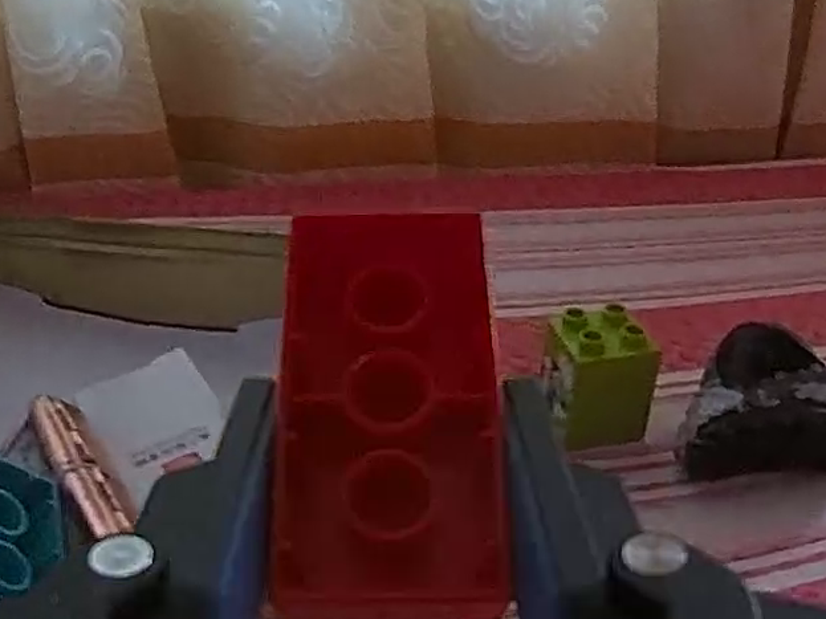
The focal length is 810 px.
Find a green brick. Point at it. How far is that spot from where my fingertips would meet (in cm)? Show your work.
Where the fingertips would meet: pixel (385, 408), depth ≈ 13.1 cm
Green brick: pixel (597, 358), depth ≈ 25.2 cm
Ahead = object depth − fingertip depth = 25.2 − 13.1 = 12.1 cm
Right of the fingertips ≈ 6.8 cm
Down from the fingertips ≈ 1.7 cm
Distance = √(ahead² + right² + down²) = √(12.1² + 6.8² + 1.7²) = 14.0 cm
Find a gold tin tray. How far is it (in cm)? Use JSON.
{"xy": [199, 281], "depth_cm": 31.4}
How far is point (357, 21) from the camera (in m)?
0.453
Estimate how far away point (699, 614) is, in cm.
6.7
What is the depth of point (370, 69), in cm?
46.9
